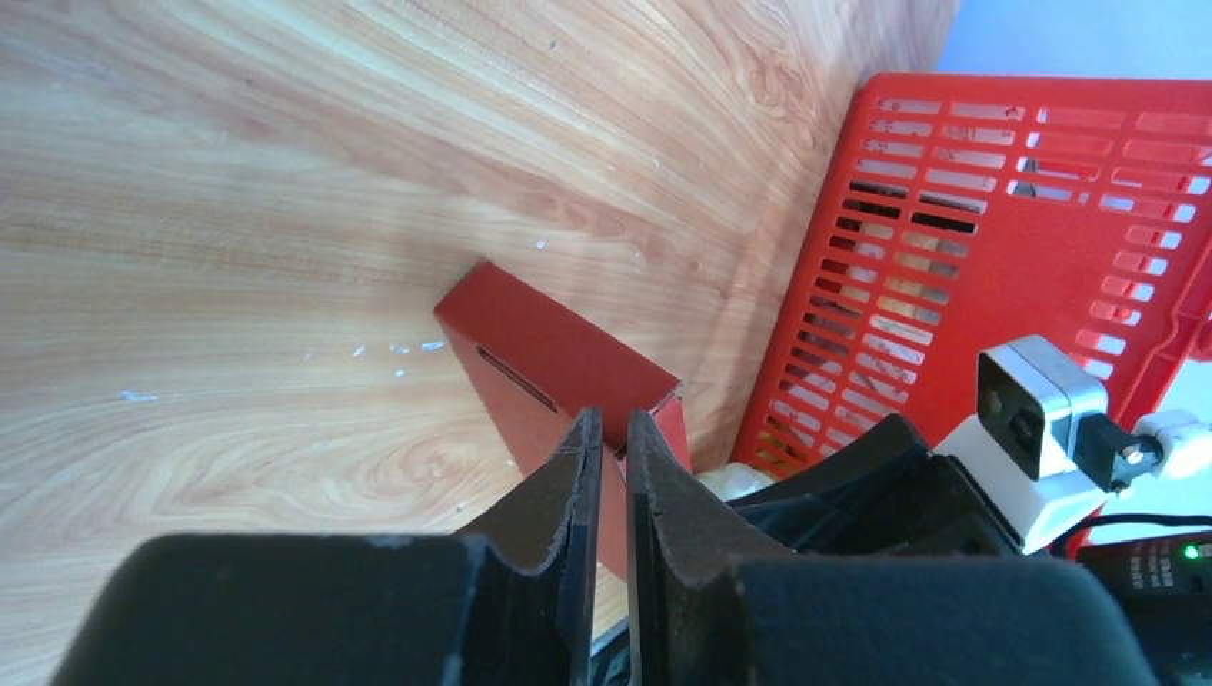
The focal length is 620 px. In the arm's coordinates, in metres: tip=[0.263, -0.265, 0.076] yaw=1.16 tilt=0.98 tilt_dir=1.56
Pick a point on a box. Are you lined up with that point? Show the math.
Box: at (549, 368)
Going straight down, the gripper lands at: (537, 386)
Error right in the image: about 0.005 m
Error up in the image: about 0.004 m
Image right, in the arm's axes = (cos(yaw), sin(yaw)) = (cos(1.16), sin(1.16)) = (0.399, 0.917)
Image up, in the arm's axes = (-sin(yaw), cos(yaw)) = (-0.917, 0.399)
Move = error right * image right + error up * image up = 0.005 * (0.399, 0.917) + 0.004 * (-0.917, 0.399) = (-0.002, 0.006) m
New position = tip + move = (0.263, -0.265) + (-0.002, 0.006) = (0.261, -0.259) m
Length of the move = sqrt((-0.002)^2 + 0.006^2) = 0.006 m
Lined up (within 0.02 m)? 0.006 < 0.02, so yes
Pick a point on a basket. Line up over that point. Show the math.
Basket: at (1012, 220)
Going straight down, the gripper lands at: (537, 386)
Error right in the image: about 0.354 m
Error up in the image: about -0.038 m, ignoring height (the point only appears above the landing spot because of the viewpoint)
Image right, in the arm's axes = (cos(yaw), sin(yaw)) = (cos(1.16), sin(1.16)) = (0.399, 0.917)
Image up, in the arm's axes = (-sin(yaw), cos(yaw)) = (-0.917, 0.399)
Move = error right * image right + error up * image up = 0.354 * (0.399, 0.917) + (-0.038) * (-0.917, 0.399) = (0.176, 0.309) m
New position = tip + move = (0.263, -0.265) + (0.176, 0.309) = (0.439, 0.044) m
Length of the move = sqrt(0.176^2 + 0.309^2) = 0.356 m
Lined up to begin with (within 0.02 m)? 0.356 >= 0.02, so no
